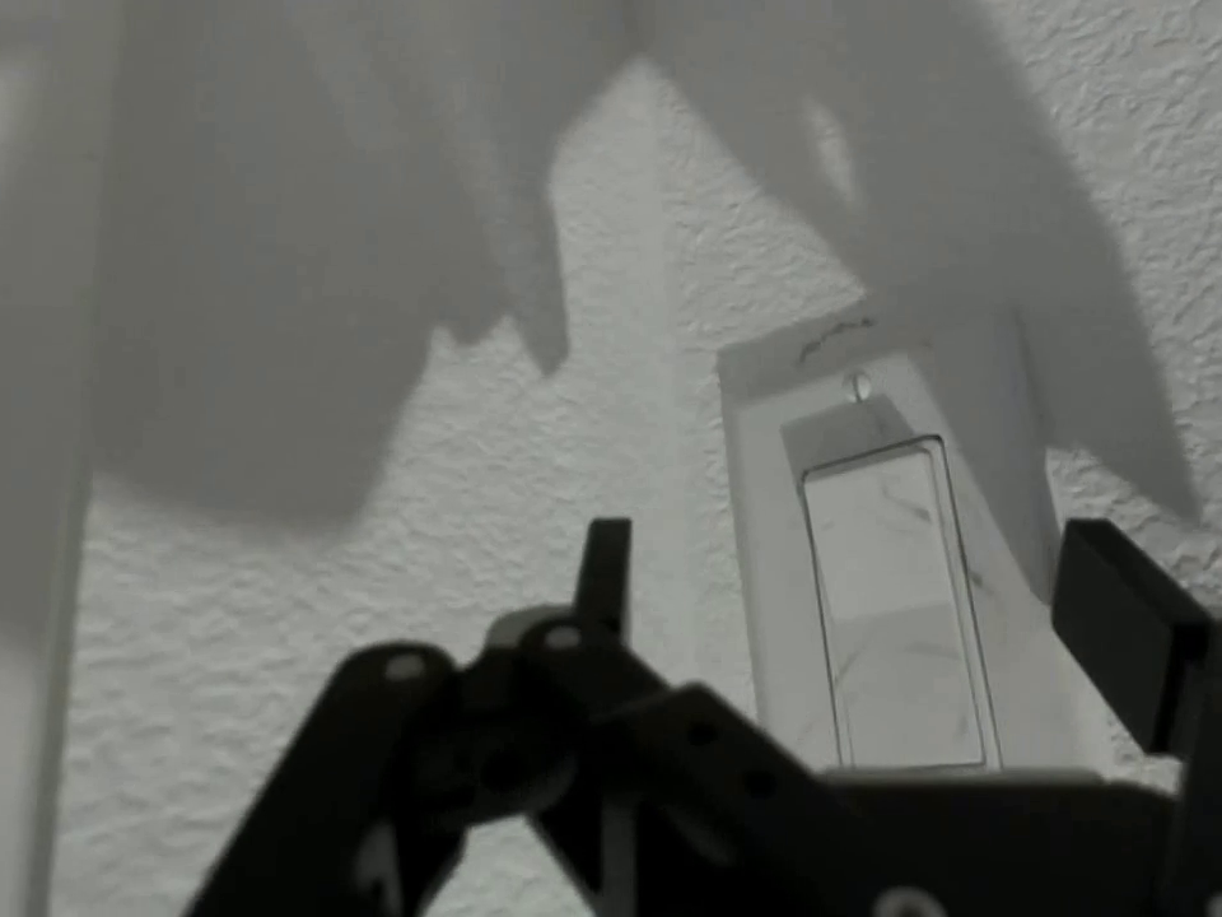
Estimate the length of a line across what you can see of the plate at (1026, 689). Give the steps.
Physical span ≈ 7.1 cm
Opposite edges: (743, 585), (1057, 521)
Span in the image = √((1057 − 743)² + (585 − 521)²) = 320 px
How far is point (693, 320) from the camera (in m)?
0.25
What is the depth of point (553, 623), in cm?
11.9
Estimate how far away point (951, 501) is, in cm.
18.8
